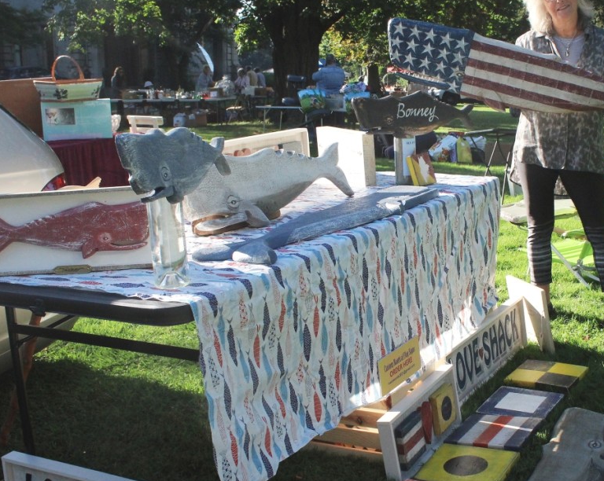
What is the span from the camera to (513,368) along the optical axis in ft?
13.3

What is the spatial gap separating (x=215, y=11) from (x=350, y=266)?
17121 millimetres

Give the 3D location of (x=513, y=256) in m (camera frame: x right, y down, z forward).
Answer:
(1.64, 0.12, 6.32)

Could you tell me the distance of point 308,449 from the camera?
3.20m

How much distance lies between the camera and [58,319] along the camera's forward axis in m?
3.59

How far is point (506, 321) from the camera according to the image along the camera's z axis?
13.5 ft

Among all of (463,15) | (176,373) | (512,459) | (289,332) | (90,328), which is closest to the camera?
(289,332)

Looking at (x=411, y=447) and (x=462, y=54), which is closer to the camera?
(x=411, y=447)

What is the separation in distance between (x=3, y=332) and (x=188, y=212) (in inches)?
44.3

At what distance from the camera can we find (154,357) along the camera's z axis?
444cm

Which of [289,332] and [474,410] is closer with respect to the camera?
[289,332]

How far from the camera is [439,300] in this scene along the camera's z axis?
3.48m

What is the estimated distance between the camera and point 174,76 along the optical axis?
127 feet

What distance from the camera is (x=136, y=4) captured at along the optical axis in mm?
20833

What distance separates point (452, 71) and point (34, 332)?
6.70 ft

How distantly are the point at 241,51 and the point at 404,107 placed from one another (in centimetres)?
1940

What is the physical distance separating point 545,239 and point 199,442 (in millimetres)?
2222

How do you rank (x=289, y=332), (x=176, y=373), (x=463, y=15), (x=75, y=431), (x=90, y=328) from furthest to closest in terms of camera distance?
(x=463, y=15) > (x=90, y=328) > (x=176, y=373) > (x=75, y=431) > (x=289, y=332)

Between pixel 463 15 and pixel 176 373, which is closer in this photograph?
pixel 176 373

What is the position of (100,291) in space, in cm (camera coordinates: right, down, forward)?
(-52, 13, 215)

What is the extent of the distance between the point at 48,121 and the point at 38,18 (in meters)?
37.6

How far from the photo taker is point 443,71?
3.59 m

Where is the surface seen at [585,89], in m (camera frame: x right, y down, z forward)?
(1.29, -0.69, 3.72)
